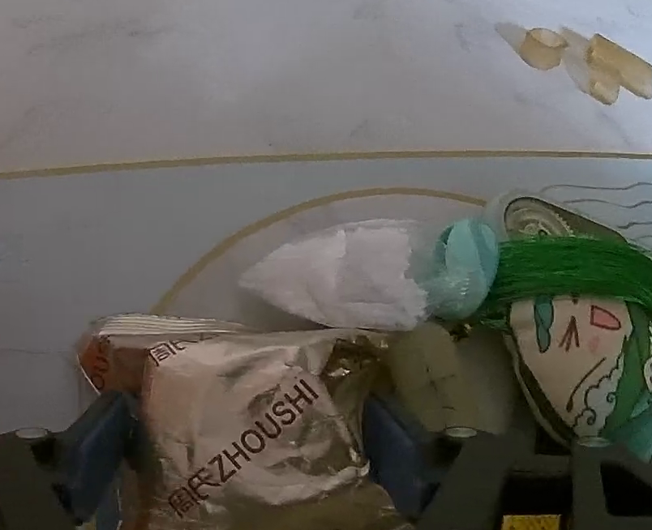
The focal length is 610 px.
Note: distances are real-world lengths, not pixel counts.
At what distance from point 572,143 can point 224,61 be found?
188mm

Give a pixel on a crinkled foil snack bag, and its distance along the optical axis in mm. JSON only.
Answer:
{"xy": [253, 448], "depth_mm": 123}

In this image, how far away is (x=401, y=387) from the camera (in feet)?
0.614

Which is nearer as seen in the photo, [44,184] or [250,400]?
[250,400]

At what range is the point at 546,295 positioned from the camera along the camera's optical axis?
0.199 meters

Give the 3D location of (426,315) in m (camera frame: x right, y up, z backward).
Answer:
(0.033, -0.016, -0.197)

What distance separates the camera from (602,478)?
0.294 ft

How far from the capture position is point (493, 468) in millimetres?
93

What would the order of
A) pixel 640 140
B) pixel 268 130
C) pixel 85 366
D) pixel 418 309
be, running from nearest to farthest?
pixel 85 366 → pixel 418 309 → pixel 268 130 → pixel 640 140

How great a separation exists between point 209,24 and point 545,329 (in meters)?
0.217

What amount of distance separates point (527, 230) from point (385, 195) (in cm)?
6.1

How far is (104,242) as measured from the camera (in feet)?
0.675

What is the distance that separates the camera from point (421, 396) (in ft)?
0.604

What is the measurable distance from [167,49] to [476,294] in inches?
7.21

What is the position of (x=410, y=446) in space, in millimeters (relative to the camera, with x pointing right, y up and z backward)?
(16, -33, -109)

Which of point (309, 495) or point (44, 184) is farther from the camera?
point (44, 184)

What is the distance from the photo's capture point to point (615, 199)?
291mm

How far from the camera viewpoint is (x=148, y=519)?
0.123m
